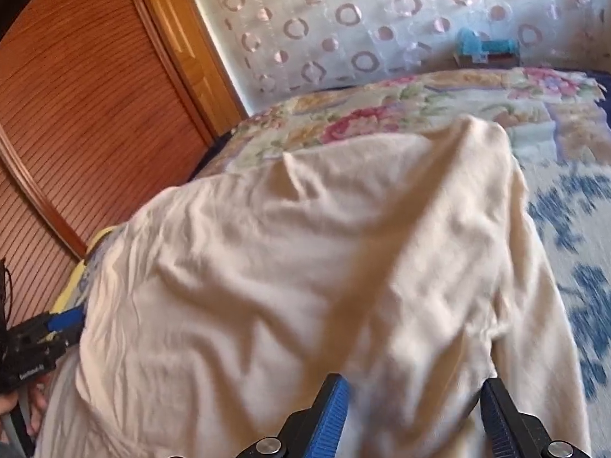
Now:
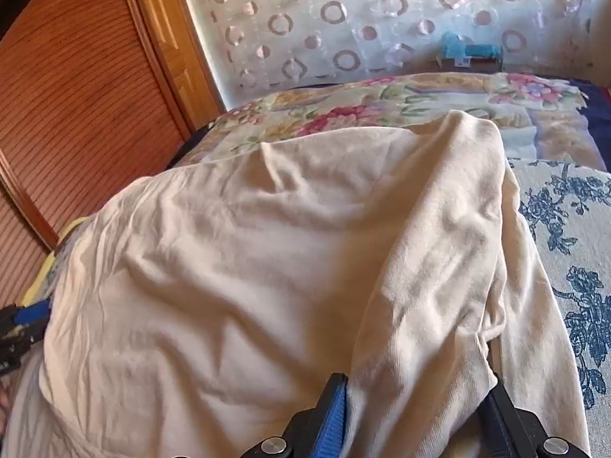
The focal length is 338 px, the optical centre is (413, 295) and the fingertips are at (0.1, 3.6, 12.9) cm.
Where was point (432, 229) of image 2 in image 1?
[441, 232]
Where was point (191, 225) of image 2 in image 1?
[219, 233]
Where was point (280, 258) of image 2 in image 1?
[304, 262]
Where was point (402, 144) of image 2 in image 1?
[415, 151]
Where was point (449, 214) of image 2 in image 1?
[457, 217]
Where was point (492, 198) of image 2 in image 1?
[498, 200]
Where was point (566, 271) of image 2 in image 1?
[572, 268]
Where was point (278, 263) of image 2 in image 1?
[302, 267]
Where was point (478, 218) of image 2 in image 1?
[485, 220]
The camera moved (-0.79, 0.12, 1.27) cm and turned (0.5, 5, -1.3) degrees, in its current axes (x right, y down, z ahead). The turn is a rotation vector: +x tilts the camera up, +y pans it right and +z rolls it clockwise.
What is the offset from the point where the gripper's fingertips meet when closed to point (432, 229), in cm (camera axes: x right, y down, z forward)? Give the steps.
In image 1: (441, 232)
Lens distortion: small
Without the rotation = (441, 232) rotated by (-0.5, -5, 1.3) degrees = (413, 236)
Parallax in x = 413 - 432 = -19 px
Pixels from centre = 413 - 413 = 0 px
Depth = (focal length * move right - pixels from centre * move ahead) / parallax = (338 * (-0.79) - 0 * 1.27) / (-19) = (-267.02 - 0) / (-19) = -267.02 / (-19) = 14.1 cm
Right of the camera = (x - centre x) * depth / focal length = (432 - 413) * 14.1 / 338 = 0.8 cm
Down from the camera = (y - centre y) * depth / focal length = (229 - 295) * 14.1 / 338 = -2.8 cm
Offset = (right, down, depth) - fingertips = (0.8, -2.8, 14.1) - (0.1, 3.6, 12.9) = (0.7, -6.4, 1.2) cm
Would closing now pinch that exact spot? no
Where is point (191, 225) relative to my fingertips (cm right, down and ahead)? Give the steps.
In image 1: (219, 233)
Lens distortion: too large to triangulate
Depth by eye ~ 20.5 cm
Right of the camera ~ -16.3 cm
Down from the camera ~ -5.2 cm
Offset = (right, down, depth) - fingertips = (-16.3, -5.2, 20.5) - (0.1, 3.6, 12.9) = (-16.4, -8.8, 7.6) cm
Would closing now pinch that exact spot? no
